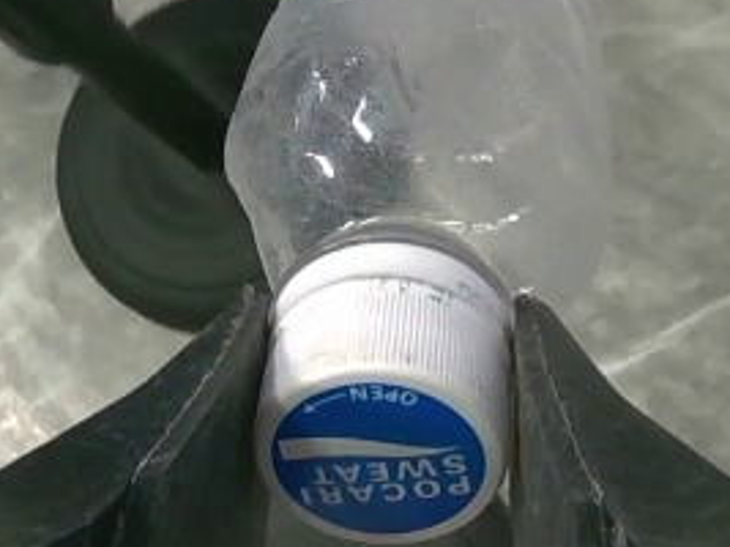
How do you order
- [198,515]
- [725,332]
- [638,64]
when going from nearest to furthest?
[198,515] → [725,332] → [638,64]

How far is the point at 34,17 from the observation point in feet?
0.710

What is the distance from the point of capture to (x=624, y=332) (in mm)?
301

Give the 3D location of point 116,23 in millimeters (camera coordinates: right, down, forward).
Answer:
(-55, -56, 239)

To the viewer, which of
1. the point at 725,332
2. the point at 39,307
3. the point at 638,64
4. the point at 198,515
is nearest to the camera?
the point at 198,515

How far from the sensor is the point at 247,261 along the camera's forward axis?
1.038ft

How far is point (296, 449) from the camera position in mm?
125

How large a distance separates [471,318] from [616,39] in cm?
21.3

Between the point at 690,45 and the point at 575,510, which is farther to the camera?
the point at 690,45

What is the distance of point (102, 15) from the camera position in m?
0.231

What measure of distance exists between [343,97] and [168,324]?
189 millimetres

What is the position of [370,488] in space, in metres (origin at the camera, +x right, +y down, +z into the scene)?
(0.001, 0.025, 0.126)

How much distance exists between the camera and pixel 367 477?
0.126 m

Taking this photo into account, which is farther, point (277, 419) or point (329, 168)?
point (329, 168)

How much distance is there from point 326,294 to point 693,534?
65 mm

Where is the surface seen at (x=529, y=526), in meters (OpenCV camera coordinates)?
(0.017, 0.025, 0.109)

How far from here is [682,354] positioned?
29.6cm

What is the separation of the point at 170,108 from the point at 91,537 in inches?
8.57

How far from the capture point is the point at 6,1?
209mm

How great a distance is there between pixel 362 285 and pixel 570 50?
6.8cm

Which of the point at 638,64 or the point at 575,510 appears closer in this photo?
the point at 575,510

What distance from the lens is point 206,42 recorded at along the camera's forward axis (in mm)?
332

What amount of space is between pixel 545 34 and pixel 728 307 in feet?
0.498
